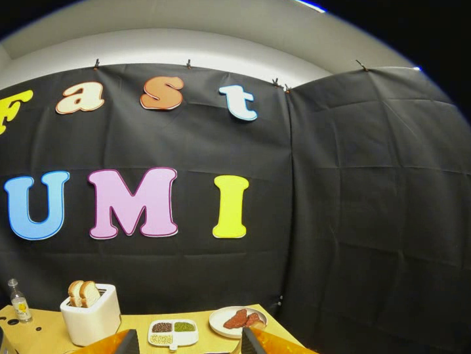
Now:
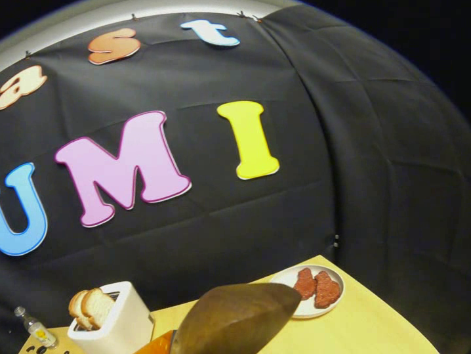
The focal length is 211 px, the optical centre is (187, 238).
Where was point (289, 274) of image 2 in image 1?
[230, 310]
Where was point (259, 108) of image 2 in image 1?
[246, 184]
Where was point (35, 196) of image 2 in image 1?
[61, 199]
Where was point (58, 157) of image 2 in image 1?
[91, 178]
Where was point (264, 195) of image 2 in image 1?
[228, 252]
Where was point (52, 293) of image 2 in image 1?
[41, 279]
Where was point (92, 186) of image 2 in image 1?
[108, 210]
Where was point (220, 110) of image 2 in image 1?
[216, 180]
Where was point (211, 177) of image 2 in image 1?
[193, 229]
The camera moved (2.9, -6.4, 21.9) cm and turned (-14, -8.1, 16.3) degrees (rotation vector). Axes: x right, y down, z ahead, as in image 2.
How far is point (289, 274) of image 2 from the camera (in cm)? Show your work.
In image 1: (230, 310)
Lens distortion: too large to triangulate
Estimated depth ≈ 55.9 cm
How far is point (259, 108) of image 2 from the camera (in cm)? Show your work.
In image 1: (246, 184)
Lens distortion: too large to triangulate
Estimated depth ≈ 57.2 cm
